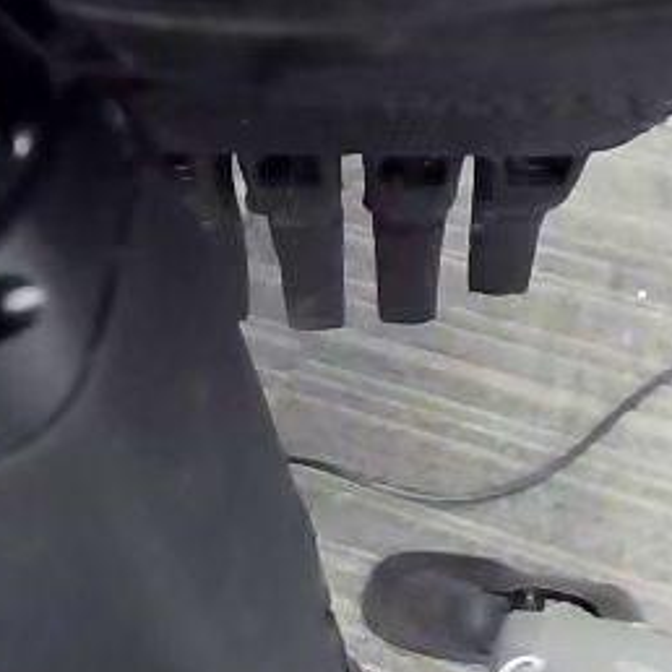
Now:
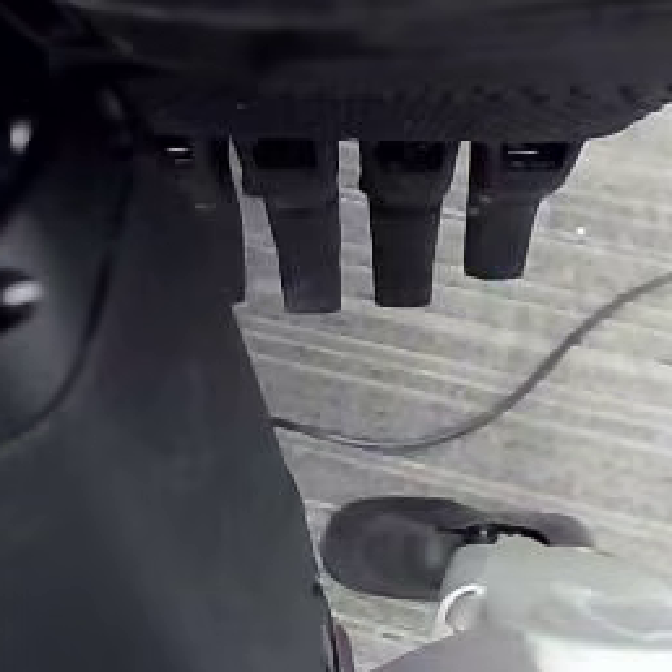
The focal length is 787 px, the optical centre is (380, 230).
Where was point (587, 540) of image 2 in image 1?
[638, 614]
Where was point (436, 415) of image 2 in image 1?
[485, 472]
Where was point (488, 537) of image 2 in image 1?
[535, 603]
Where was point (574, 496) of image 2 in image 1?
[623, 566]
